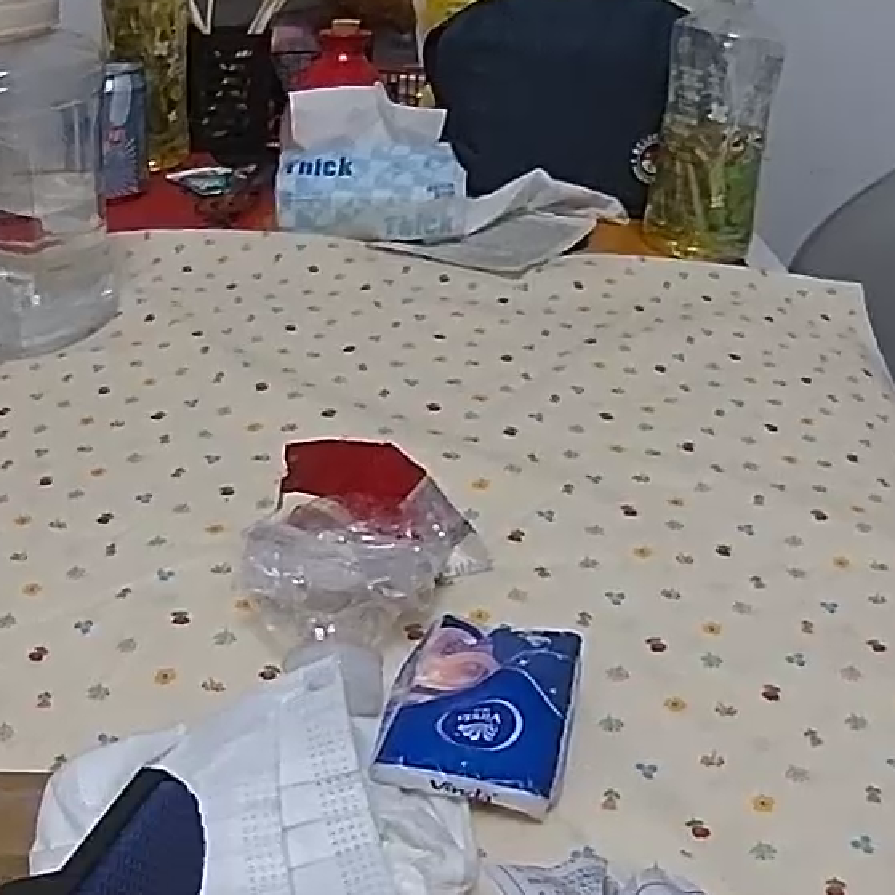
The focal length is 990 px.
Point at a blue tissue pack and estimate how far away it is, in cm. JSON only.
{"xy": [481, 705], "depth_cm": 29.4}
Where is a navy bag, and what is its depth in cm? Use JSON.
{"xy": [543, 76], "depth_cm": 73.6}
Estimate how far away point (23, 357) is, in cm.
48.9
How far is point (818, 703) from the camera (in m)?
0.35
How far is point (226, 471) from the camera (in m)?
0.42
